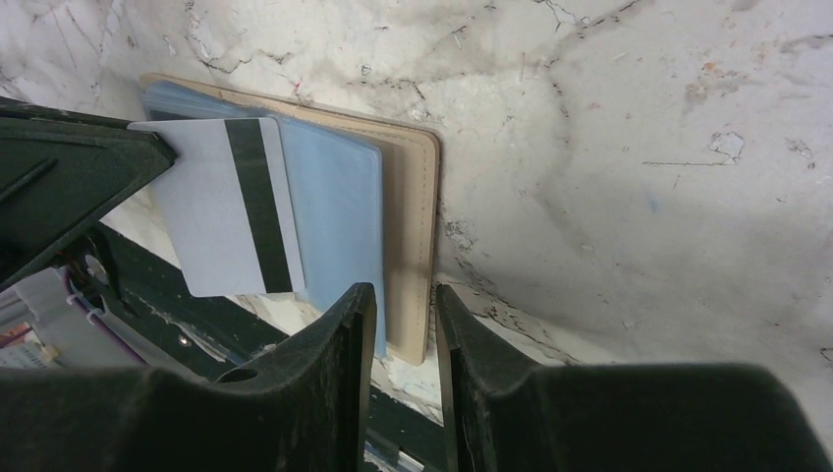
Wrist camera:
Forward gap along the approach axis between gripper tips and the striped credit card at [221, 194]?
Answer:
About 43 mm.
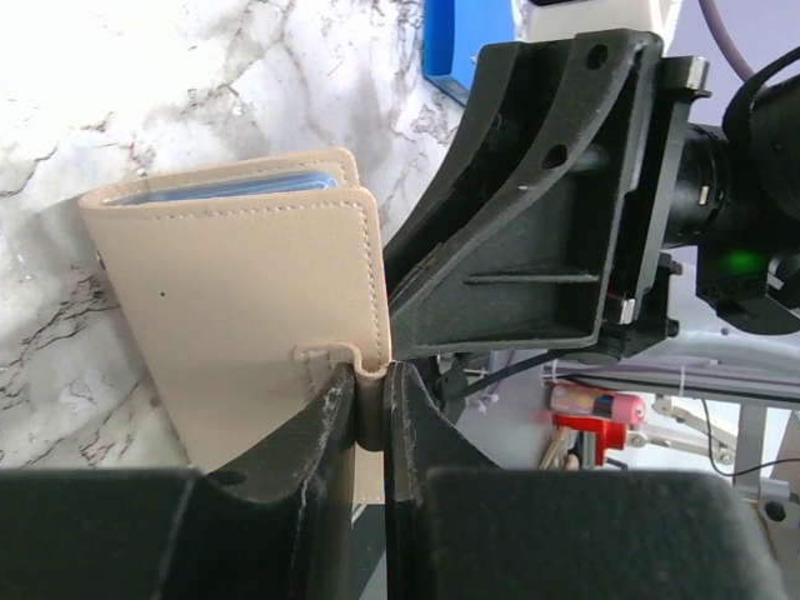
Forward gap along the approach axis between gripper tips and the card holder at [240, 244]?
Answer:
About 18 mm.
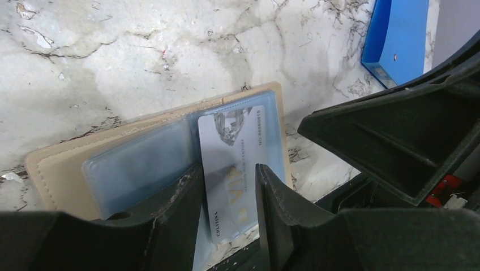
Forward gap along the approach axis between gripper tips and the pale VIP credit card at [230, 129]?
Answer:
About 22 mm.
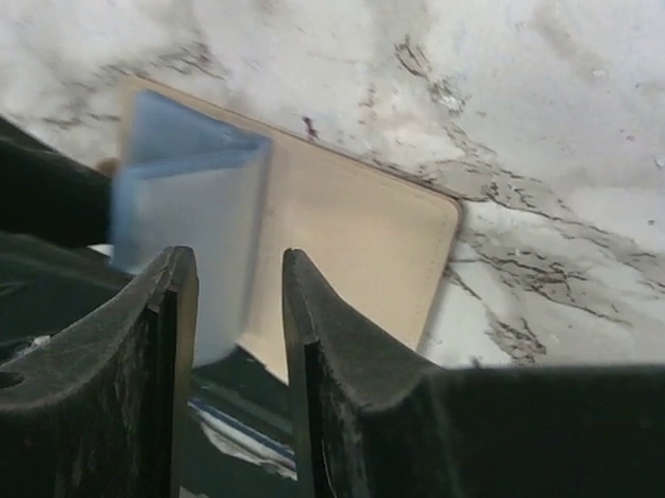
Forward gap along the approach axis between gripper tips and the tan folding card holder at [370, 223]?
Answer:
About 51 mm.
